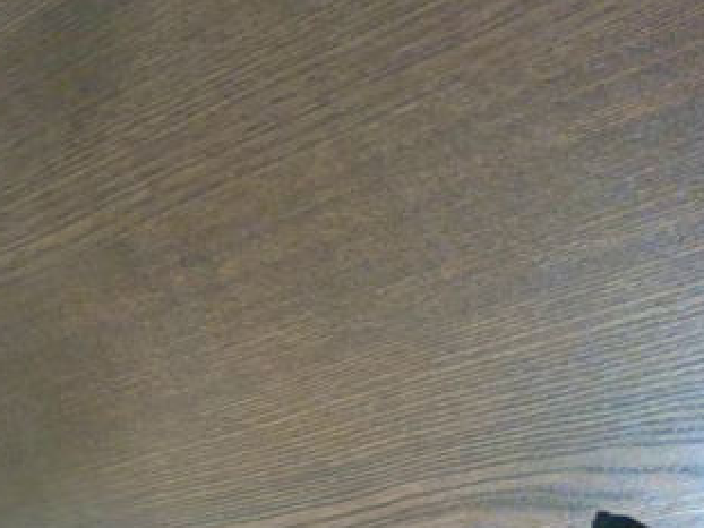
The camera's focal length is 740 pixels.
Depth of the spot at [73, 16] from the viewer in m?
~0.307 m
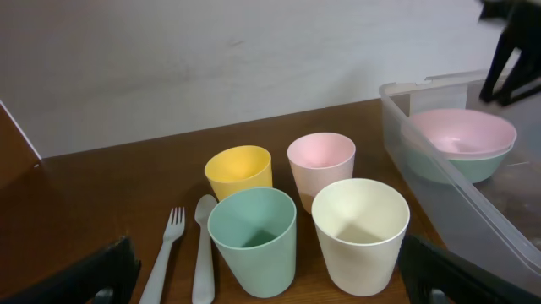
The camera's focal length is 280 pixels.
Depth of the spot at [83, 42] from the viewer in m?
~0.530 m
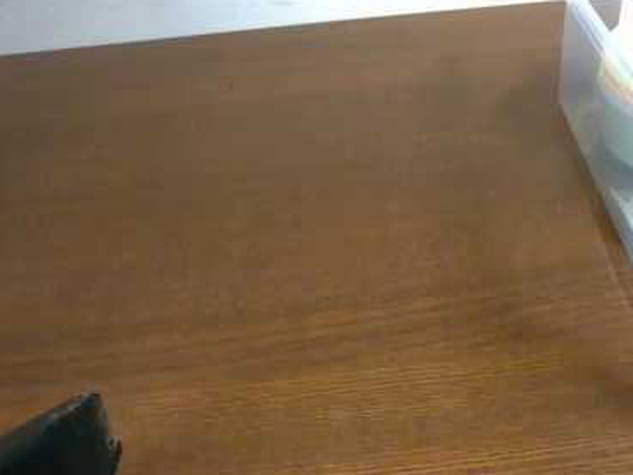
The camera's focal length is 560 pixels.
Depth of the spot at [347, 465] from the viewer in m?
~0.241 m
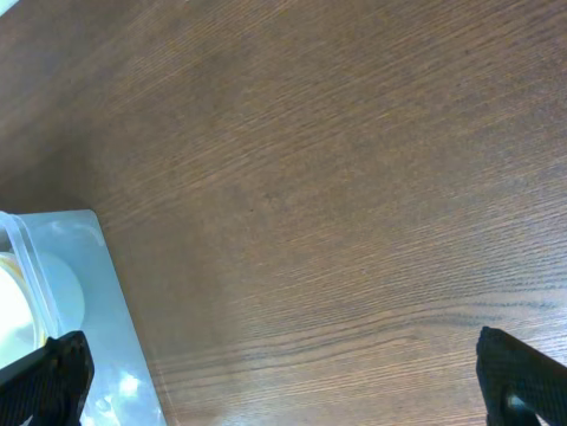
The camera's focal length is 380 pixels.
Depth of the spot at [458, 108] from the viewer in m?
~0.268 m
